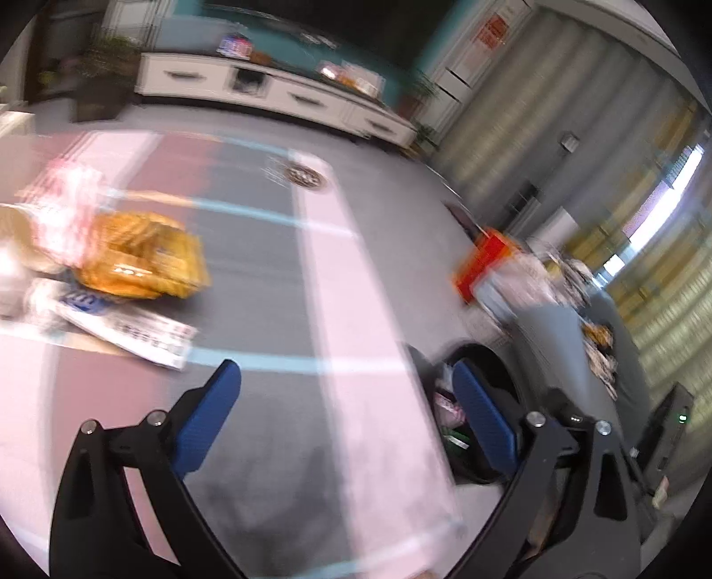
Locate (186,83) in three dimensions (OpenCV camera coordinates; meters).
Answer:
(-0.990, -1.260, 1.126)

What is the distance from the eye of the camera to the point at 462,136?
2.242m

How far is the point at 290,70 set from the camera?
1.387 metres

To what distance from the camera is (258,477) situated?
0.579 ft

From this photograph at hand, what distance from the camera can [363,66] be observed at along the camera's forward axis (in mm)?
1629

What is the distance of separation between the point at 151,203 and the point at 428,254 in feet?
4.341

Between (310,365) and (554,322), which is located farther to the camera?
(554,322)

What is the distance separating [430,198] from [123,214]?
6.810ft

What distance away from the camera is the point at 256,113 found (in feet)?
5.025

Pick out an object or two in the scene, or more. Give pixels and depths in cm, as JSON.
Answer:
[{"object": "table", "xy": [338, 285], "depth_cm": 34.9}]

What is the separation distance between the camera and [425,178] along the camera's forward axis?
7.335 ft

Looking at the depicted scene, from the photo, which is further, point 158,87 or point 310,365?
point 158,87

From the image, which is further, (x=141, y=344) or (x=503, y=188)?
(x=503, y=188)

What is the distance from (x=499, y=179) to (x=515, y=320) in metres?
1.810

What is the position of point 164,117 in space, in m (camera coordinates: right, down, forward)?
(-1.078, -1.006, 1.120)

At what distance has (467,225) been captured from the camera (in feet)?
6.404

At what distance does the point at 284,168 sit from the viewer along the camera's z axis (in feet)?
1.518

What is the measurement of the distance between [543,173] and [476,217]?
2.482 ft
